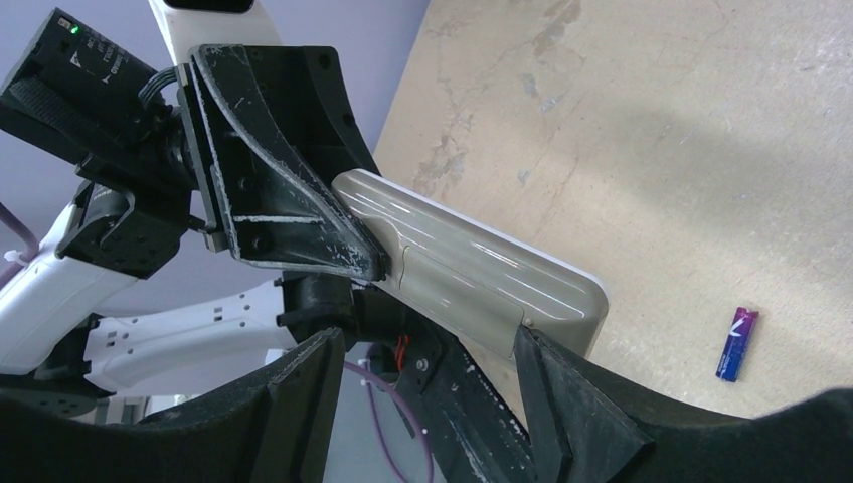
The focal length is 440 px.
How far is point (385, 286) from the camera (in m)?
0.190
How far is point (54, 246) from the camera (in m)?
0.305
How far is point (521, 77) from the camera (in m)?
0.441
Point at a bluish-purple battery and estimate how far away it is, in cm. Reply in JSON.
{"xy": [744, 316], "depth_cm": 24.6}
